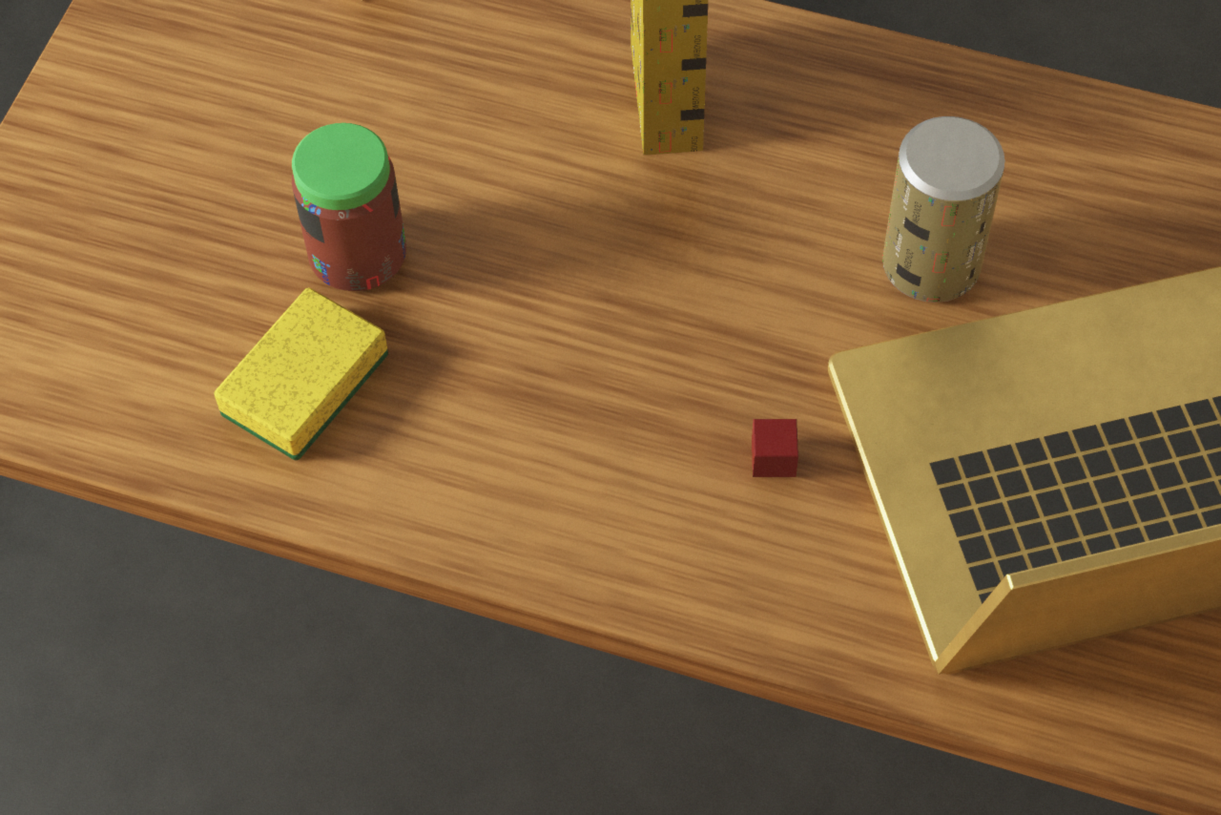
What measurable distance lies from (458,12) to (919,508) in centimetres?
51.4

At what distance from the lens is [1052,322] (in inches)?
57.94

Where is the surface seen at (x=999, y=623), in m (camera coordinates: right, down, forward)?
(0.214, 0.119, 1.236)

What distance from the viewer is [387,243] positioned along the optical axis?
147.2 cm

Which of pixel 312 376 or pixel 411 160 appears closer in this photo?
pixel 312 376

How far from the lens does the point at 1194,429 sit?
1.43m

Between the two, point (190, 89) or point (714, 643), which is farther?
point (190, 89)

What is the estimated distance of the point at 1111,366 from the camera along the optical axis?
4.768 feet

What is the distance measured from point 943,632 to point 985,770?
2.471 feet

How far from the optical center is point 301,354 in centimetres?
144.8

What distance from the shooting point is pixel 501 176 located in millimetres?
1553

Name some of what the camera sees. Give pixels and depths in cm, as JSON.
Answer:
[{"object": "block", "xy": [775, 448], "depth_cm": 140.8}, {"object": "can", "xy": [942, 208], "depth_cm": 140.1}]

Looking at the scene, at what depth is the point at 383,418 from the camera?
1.46 meters

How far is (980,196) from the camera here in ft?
4.58

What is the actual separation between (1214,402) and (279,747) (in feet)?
3.30

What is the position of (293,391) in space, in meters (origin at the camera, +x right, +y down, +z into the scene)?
(-0.202, -0.010, 1.433)

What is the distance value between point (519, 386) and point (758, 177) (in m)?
0.23

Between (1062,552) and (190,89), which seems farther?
(190,89)
